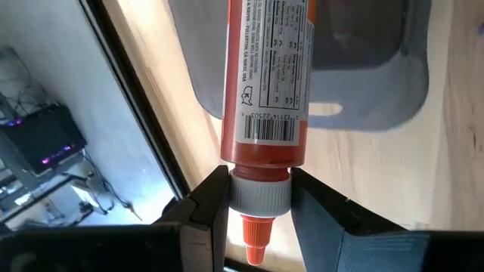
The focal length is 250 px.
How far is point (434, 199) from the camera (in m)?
0.22
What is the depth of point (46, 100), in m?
2.40
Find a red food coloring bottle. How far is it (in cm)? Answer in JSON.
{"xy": [265, 75], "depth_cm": 8.6}
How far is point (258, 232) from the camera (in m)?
0.10
